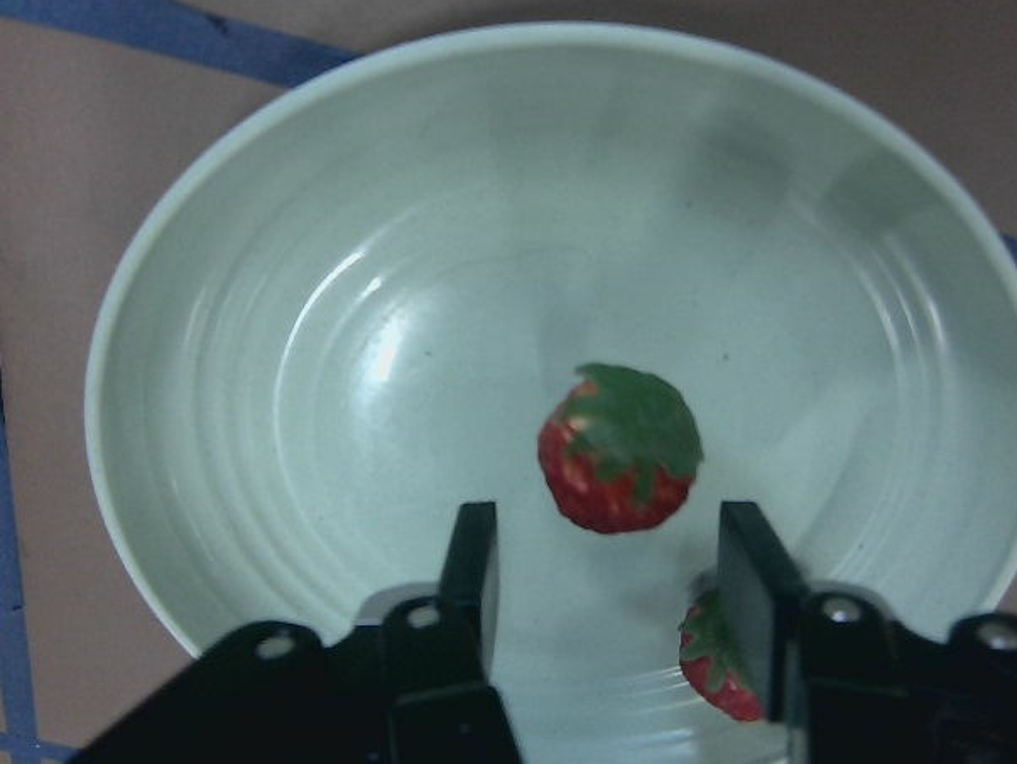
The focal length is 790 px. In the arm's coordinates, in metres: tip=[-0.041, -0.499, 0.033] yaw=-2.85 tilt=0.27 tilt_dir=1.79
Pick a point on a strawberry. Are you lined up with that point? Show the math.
Strawberry: pixel (620, 443)
Going straight down, the gripper lands at: (610, 517)
Offset right in the image: about 0.002 m
Offset up in the image: about 0.014 m
Image right, in the arm's axes = (cos(yaw), sin(yaw)) = (cos(-2.85), sin(-2.85)) = (-0.958, -0.287)
Image up, in the arm's axes = (-sin(yaw), cos(yaw)) = (0.287, -0.958)
Move = offset right * image right + offset up * image up = 0.002 * (-0.958, -0.287) + 0.014 * (0.287, -0.958) = (0.002, -0.014) m
New position = tip + move = (-0.041, -0.499) + (0.002, -0.014) = (-0.039, -0.513) m
Length of the move = sqrt(0.002^2 + (-0.014)^2) = 0.014 m
Lined up (within 0.02 m)? 0.014 < 0.02, so yes
